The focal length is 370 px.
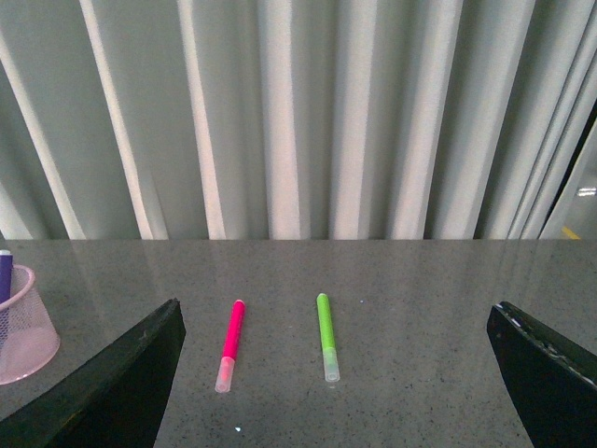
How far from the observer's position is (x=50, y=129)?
56.5cm

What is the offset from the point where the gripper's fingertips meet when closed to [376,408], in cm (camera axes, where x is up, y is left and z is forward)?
(-15.9, -7.0, 27.3)

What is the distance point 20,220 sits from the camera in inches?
25.94

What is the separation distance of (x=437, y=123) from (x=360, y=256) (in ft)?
0.786

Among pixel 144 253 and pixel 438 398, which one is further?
pixel 144 253

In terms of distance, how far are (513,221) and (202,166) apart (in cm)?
54.2

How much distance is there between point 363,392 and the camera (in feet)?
1.279

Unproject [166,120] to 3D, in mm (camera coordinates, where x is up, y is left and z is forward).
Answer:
(174, 214, 598)

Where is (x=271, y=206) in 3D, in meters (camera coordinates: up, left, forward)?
(0.039, 0.048, 0.662)

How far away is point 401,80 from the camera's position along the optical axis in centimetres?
56.6

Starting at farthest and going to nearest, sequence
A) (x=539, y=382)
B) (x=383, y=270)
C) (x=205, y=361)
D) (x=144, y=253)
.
(x=144, y=253), (x=383, y=270), (x=205, y=361), (x=539, y=382)

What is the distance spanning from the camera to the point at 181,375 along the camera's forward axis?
41.1 cm

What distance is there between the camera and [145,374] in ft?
0.264

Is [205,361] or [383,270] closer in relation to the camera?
[205,361]

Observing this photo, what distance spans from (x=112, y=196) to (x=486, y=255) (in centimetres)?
66.6

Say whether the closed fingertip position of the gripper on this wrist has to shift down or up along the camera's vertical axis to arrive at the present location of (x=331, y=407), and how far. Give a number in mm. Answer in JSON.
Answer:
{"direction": "down", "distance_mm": 159}

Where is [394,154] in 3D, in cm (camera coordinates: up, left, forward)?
(12.5, -16.0, 62.4)

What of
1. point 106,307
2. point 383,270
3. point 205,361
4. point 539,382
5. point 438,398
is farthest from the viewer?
point 383,270

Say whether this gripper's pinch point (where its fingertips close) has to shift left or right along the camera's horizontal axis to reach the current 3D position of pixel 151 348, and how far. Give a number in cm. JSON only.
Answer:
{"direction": "left", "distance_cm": 4.1}

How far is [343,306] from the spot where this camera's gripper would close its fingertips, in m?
0.420

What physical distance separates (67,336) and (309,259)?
356 millimetres

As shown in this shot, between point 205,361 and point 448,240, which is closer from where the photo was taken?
point 205,361

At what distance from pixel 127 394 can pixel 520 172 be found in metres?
0.662

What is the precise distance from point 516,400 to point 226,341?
0.393 metres

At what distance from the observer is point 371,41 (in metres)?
0.501

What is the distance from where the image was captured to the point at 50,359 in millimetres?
431

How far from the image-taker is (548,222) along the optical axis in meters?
0.653
